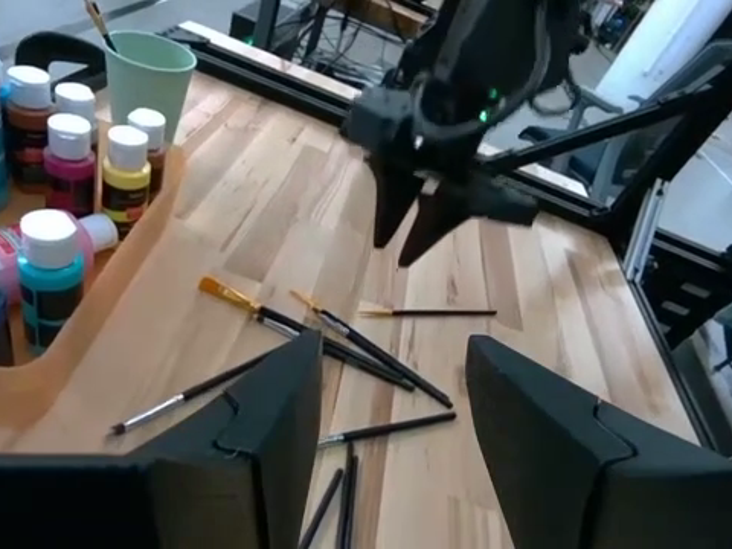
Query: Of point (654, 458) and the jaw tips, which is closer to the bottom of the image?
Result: point (654, 458)
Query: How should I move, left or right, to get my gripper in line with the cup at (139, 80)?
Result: left
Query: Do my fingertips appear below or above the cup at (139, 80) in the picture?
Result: below
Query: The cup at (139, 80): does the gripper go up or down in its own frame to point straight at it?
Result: up
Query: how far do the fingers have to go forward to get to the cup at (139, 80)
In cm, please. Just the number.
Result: 37.9
